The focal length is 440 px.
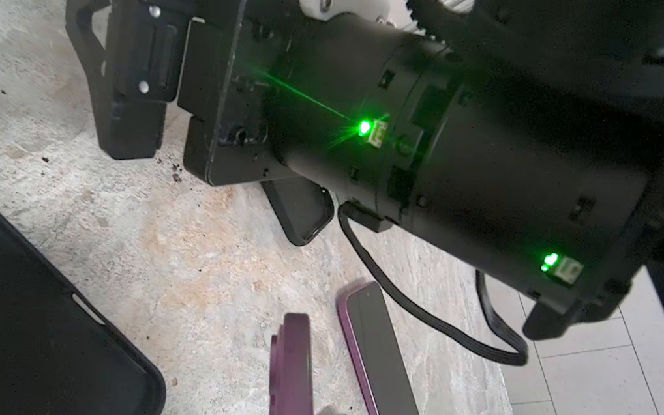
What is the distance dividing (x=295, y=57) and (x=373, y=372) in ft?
0.90

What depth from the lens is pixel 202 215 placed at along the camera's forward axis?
0.26 metres

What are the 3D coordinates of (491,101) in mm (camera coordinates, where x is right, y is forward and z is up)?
(40, 119, 25)

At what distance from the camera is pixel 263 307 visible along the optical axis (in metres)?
0.28

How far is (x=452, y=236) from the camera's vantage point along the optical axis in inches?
5.13

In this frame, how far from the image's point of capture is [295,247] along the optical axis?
0.34 meters

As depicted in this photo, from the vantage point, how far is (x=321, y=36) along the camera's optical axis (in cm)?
14.5

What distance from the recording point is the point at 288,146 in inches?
6.07

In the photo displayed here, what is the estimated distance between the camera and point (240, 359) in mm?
249

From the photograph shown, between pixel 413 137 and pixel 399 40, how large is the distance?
31 millimetres

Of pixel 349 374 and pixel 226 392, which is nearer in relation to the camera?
pixel 226 392

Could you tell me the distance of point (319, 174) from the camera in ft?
0.50

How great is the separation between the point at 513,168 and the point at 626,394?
2.392 feet

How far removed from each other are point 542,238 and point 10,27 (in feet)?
0.76

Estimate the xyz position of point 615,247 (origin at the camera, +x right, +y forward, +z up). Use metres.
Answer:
(0.064, 0.109, -0.009)

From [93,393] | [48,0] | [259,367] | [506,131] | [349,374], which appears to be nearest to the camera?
[506,131]

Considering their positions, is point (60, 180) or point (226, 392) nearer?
point (60, 180)

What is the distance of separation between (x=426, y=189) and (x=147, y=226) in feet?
0.52

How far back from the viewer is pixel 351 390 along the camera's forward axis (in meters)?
0.34

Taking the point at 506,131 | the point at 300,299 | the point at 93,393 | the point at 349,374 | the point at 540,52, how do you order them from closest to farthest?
the point at 540,52, the point at 506,131, the point at 93,393, the point at 300,299, the point at 349,374

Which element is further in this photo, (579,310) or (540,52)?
(579,310)

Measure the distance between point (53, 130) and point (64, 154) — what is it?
12mm

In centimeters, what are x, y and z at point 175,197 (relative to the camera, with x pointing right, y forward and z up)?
(-9.2, 24.5, 0.5)
